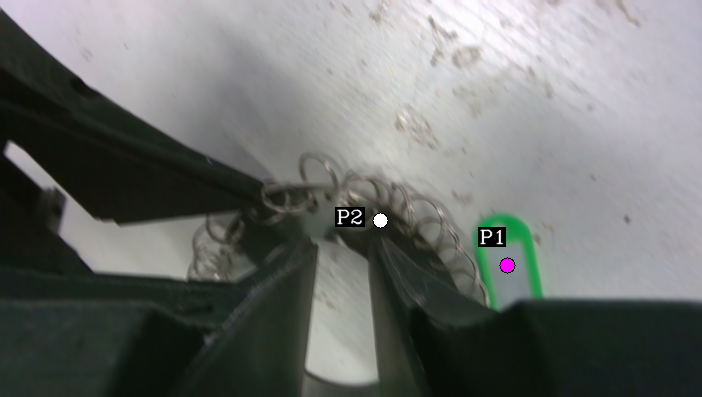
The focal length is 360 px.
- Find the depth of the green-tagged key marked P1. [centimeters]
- about 14.8 cm
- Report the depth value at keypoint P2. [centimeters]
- about 16.3 cm
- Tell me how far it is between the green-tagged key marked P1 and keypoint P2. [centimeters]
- about 5.6 cm
